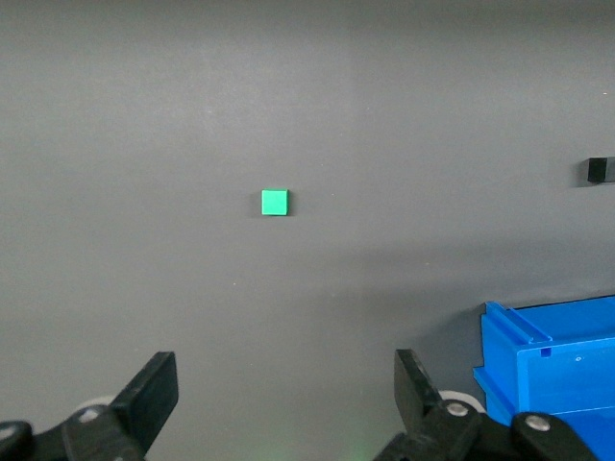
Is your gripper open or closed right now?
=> It is open.
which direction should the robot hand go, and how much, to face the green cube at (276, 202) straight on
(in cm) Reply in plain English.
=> 4.1 centimetres to the left and 7.6 centimetres up to line up with the green cube at (276, 202).
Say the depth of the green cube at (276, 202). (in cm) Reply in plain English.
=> Estimated at 54.8 centimetres.
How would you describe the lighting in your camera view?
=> The lighting is dim and fairly even, with soft shadows on the grey surface.
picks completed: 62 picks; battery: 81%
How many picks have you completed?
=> I have completed 62 picks.
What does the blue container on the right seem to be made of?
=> It seems to be made of plastic.
